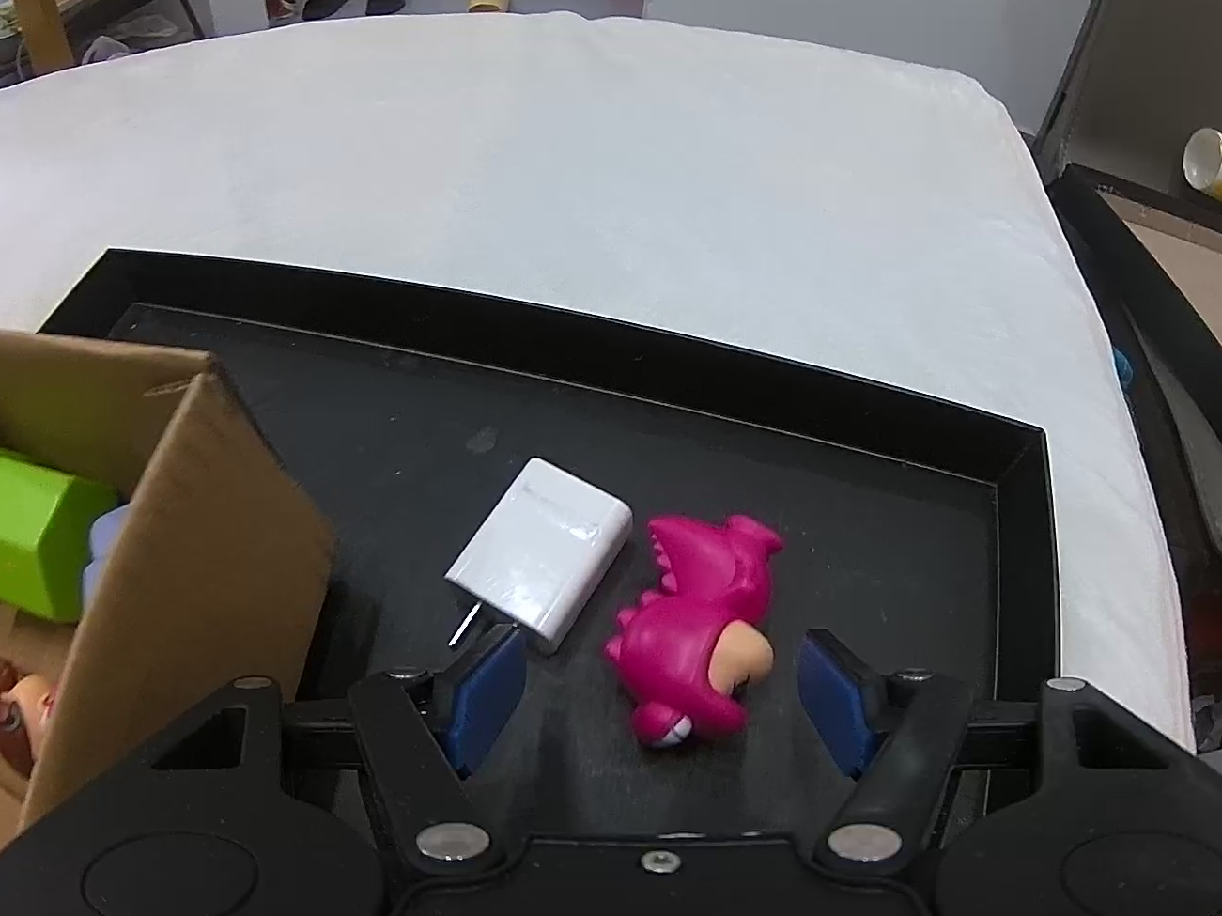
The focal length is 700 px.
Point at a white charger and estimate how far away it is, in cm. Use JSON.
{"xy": [543, 557], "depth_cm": 19.8}
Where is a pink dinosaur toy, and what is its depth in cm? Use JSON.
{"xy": [698, 632], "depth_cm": 17.8}
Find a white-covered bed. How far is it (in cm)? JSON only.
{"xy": [548, 163], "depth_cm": 35.8}
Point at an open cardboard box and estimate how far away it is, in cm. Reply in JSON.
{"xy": [200, 548], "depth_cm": 12.4}
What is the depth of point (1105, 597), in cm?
22.1
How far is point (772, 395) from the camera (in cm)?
24.0
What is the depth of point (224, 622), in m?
0.132
